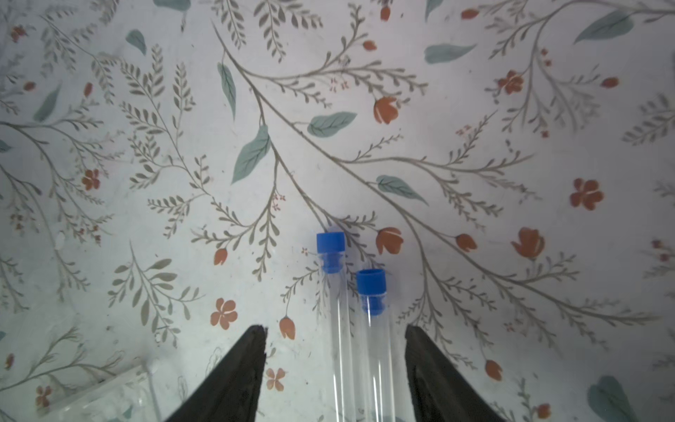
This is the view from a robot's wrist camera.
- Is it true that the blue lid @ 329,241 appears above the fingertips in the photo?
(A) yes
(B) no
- (A) yes
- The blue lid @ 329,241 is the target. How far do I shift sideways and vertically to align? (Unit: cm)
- 0.2 cm to the left, 1.5 cm up
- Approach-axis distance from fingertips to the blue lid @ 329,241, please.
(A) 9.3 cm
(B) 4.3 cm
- (B) 4.3 cm
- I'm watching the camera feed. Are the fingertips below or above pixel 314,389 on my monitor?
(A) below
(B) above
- (B) above
